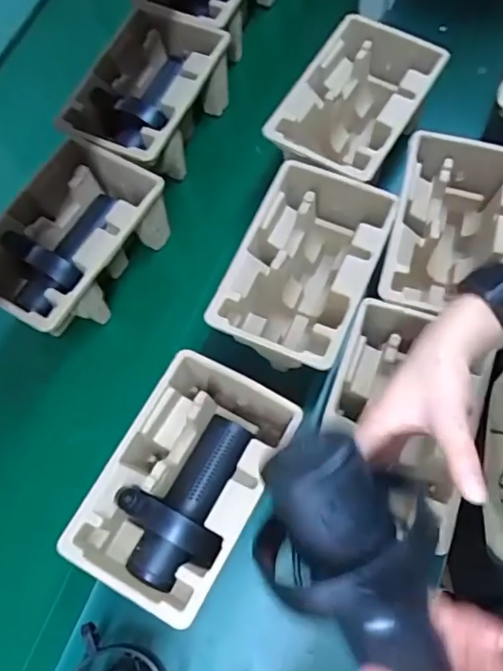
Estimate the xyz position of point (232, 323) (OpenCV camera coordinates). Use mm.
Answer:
(-20, -12, 552)

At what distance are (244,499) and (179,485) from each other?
0.084 metres

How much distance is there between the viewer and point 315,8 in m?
0.907

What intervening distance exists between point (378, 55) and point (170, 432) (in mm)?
530

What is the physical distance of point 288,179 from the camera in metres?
0.624

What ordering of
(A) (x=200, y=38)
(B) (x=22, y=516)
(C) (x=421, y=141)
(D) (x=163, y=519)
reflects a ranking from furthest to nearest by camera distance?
(B) (x=22, y=516), (A) (x=200, y=38), (C) (x=421, y=141), (D) (x=163, y=519)

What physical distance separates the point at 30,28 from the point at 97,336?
71.2 cm

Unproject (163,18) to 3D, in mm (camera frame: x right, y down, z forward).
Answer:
(-115, -415, 714)

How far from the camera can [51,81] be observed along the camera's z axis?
1.197 meters

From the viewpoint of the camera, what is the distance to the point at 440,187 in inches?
23.85

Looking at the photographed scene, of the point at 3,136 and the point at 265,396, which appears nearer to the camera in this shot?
the point at 265,396

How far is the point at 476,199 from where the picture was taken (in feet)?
2.097

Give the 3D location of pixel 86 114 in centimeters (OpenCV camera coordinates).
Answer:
(-20.4, -27.2, 66.9)

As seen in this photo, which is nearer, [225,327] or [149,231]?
[225,327]

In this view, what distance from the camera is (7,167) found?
135.7 cm

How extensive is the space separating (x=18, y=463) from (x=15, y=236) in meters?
0.436

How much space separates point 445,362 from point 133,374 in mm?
560

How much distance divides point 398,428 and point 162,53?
24.37 inches

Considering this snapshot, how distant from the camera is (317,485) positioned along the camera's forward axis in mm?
245

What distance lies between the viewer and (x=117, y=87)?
0.699 metres

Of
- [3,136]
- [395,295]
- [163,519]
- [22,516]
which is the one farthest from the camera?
[3,136]

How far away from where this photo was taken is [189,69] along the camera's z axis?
2.240 ft

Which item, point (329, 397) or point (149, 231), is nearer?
point (329, 397)
